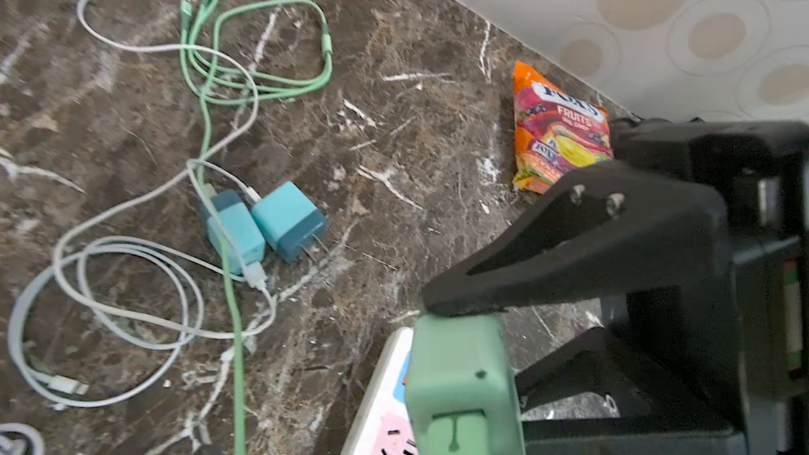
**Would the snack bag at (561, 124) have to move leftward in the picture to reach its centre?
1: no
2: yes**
2: yes

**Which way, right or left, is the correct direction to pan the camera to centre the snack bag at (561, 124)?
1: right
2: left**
1: right

